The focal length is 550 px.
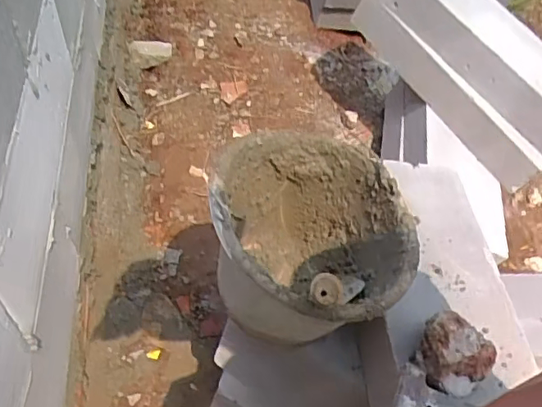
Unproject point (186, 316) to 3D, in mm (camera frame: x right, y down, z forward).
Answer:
(-189, 252, 1233)

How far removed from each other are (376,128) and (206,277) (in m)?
0.667

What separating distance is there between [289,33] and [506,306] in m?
1.241

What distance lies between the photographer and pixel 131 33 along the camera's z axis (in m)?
1.838

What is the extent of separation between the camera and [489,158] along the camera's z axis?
1276 mm

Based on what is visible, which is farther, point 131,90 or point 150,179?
point 131,90

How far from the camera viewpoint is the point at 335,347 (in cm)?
78.9

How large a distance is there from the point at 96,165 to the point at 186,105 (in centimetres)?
42.8

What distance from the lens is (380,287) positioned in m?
0.693

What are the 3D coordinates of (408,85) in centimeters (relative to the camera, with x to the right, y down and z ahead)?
(34.1, -29.2, 138.8)

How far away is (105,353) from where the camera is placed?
1.132m

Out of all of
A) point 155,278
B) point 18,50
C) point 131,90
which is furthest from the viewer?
point 131,90

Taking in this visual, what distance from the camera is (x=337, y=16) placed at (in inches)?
70.62

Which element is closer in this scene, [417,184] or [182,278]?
[417,184]

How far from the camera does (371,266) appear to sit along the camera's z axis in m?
0.747

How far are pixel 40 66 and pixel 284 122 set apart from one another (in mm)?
879

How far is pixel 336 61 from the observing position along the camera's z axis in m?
1.737

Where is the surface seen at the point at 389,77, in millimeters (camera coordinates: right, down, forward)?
(366, -388, 1726)

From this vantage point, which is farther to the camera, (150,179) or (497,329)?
(150,179)

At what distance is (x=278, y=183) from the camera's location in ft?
2.713

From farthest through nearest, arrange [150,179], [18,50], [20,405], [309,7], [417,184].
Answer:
[309,7]
[150,179]
[417,184]
[18,50]
[20,405]

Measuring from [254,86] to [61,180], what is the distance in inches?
33.06

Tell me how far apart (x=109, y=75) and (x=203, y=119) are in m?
0.285
